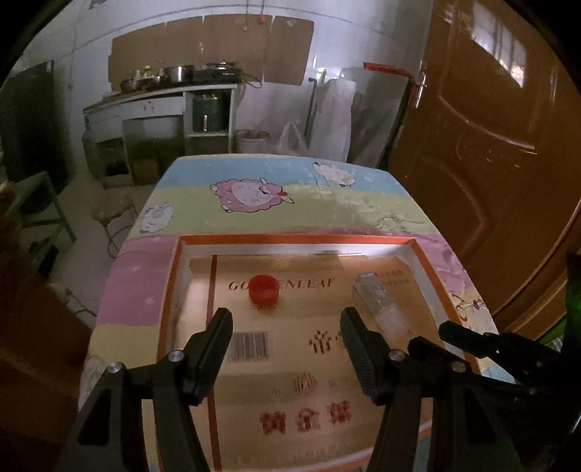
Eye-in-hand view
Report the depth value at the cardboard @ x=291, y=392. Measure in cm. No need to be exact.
16
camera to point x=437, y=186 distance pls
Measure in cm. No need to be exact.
66
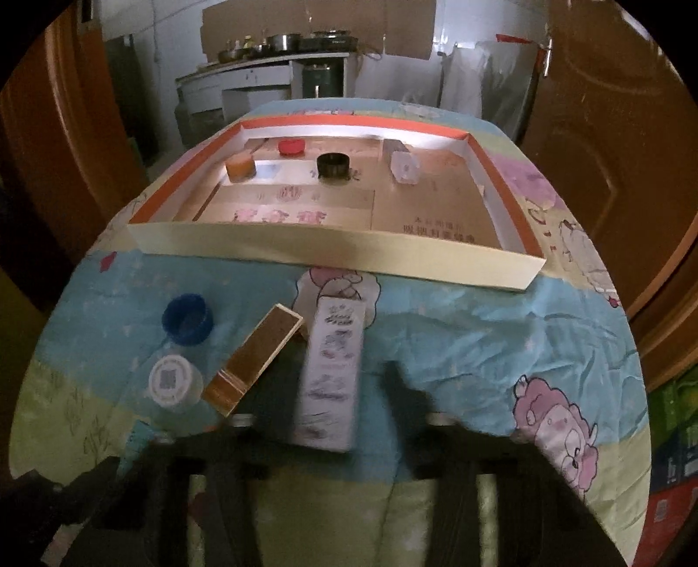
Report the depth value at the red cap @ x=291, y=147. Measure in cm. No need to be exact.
25
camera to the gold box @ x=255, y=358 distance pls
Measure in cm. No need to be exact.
11
